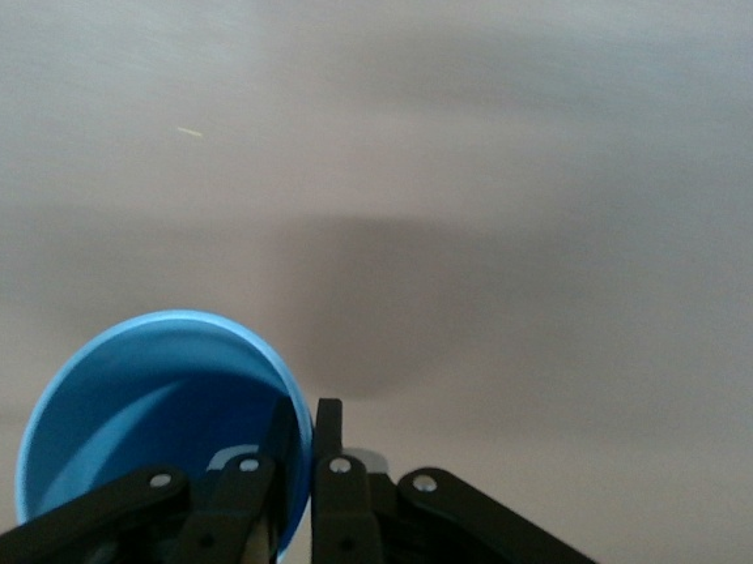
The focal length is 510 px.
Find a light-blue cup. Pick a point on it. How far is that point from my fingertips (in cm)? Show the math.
Where the fingertips would meet: at (307, 447), depth ≈ 16.4 cm
Light-blue cup: at (158, 427), depth ≈ 18.8 cm
Forward = object depth − fingertip depth = 18.8 − 16.4 = 2.4 cm
Right of the fingertips ≈ -5.7 cm
Down from the fingertips ≈ 0.2 cm
Total distance = √(forward² + right² + down²) = √(2.4² + (-5.7)² + 0.2²) = 6.2 cm
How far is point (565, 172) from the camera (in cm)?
26.7
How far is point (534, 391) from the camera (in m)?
0.320
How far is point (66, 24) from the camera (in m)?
0.236
